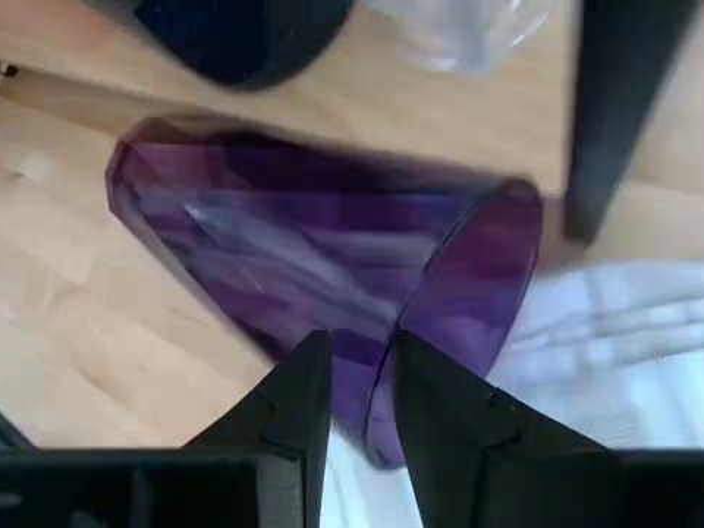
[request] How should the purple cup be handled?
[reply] Grip it gently by its rim or side so that it doesn't crack or slip.
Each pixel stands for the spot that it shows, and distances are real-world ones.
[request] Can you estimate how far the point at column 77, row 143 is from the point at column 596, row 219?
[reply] About 0.306 metres.
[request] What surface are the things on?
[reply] They are on a light wooden surface, partly covered by a pale cloth.
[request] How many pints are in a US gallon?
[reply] There are 8 US pints in a US gallon.
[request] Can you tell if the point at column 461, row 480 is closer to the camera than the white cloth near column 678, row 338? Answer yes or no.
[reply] Yes.
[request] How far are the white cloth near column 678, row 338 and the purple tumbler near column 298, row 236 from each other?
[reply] It comes to 0.119 metres.
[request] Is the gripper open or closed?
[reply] Partly open
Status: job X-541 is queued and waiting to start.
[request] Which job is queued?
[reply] The queued job is X-541.
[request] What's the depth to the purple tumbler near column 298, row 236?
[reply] About 0.136 metres from the camera.
